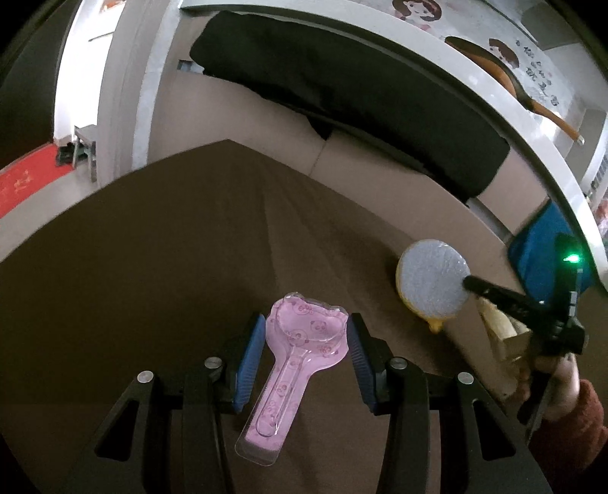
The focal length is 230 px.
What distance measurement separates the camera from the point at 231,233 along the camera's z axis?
8.68 inches

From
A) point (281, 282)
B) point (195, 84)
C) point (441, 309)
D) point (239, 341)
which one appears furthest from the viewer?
point (195, 84)

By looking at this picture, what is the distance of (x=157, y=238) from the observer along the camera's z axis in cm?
17.6

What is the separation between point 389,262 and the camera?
0.312 meters

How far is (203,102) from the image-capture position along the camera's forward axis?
41.7cm

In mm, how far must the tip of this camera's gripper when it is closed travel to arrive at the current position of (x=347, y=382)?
75

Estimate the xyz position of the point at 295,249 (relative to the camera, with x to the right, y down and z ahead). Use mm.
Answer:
(-10, -7, 244)

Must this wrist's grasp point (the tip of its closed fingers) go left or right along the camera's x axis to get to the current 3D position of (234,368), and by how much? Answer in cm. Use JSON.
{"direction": "left", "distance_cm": 2.5}

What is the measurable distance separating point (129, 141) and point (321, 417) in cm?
72.9

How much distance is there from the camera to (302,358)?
0.384ft

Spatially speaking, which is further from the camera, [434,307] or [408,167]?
[408,167]

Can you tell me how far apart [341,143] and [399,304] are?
30.1cm

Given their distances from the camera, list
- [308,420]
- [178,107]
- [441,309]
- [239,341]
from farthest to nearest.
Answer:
1. [178,107]
2. [441,309]
3. [308,420]
4. [239,341]

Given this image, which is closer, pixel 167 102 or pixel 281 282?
pixel 281 282

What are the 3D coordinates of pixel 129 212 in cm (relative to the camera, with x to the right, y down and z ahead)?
(-17.2, -4.4, 17.9)

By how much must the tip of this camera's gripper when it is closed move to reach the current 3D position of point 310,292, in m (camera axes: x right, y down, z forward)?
(0.006, -0.002, 0.079)

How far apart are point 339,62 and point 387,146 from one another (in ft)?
0.562

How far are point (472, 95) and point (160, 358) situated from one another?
1.704ft

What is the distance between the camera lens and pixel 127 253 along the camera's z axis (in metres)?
0.152

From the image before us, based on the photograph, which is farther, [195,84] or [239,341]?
[195,84]

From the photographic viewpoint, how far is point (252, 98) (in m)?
0.387

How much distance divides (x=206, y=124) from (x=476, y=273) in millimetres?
705

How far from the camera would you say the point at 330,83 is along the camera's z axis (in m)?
0.310

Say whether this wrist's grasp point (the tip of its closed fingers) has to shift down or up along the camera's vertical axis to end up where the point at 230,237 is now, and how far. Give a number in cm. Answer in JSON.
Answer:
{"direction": "up", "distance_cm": 5.3}

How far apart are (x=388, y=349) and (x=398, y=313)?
0.170 meters

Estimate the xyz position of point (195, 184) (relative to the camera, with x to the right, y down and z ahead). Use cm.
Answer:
(-13.1, -8.8, 25.2)

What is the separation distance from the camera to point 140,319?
4.94 inches
